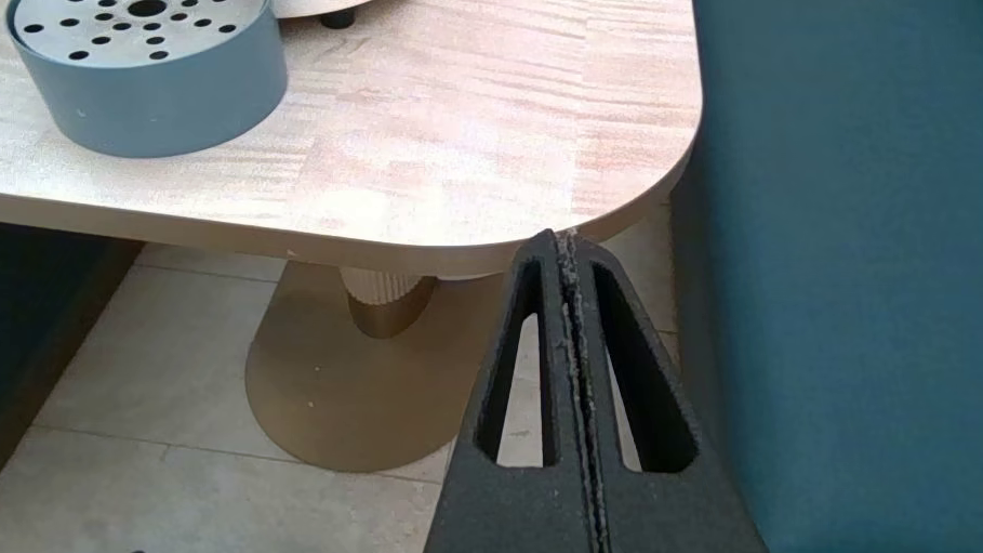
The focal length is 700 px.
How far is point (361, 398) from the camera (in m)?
1.05
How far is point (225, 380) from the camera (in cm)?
106.7
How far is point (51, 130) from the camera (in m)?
0.35
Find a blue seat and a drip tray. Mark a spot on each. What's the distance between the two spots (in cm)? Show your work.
Blue seat: at (882, 276), depth: about 67.5 cm
Drip tray: at (147, 48), depth: about 31.2 cm
Gap in the image plane: about 54.4 cm
Depth gap = 67.5 - 31.2 = 36.3 cm
Distance = sqrt(gap in the image plane^2 + depth gap^2) = sqrt(54.4^2 + 36.3^2) = 65.4 cm
